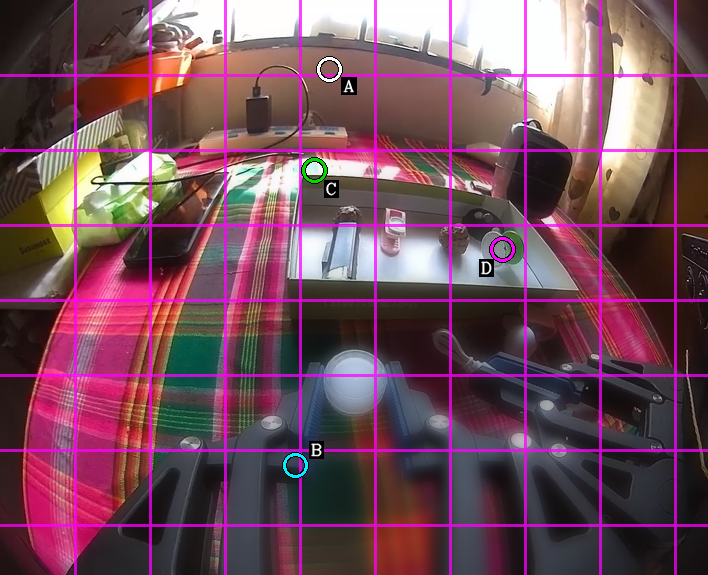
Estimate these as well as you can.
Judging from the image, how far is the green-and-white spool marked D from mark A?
0.510 metres

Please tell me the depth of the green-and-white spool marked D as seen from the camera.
0.216 metres

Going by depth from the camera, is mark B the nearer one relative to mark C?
Yes

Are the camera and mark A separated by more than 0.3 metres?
Yes

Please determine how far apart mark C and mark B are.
0.340 metres

